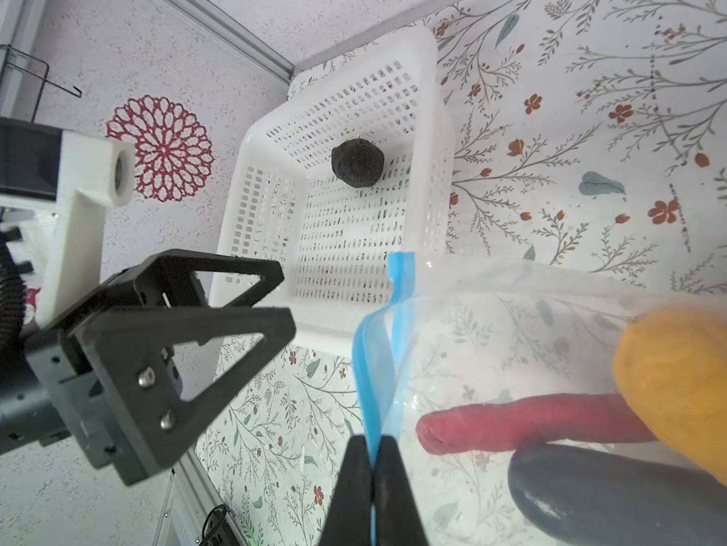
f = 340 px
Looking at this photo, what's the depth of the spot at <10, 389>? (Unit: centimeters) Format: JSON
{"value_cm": 16.4}

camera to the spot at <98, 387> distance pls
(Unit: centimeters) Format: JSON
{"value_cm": 15.1}

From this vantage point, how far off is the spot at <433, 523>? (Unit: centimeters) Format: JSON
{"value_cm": 24.3}

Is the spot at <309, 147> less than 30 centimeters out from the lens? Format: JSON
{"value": false}

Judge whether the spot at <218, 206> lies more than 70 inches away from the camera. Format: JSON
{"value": false}

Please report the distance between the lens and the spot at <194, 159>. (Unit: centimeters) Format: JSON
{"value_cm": 65.7}

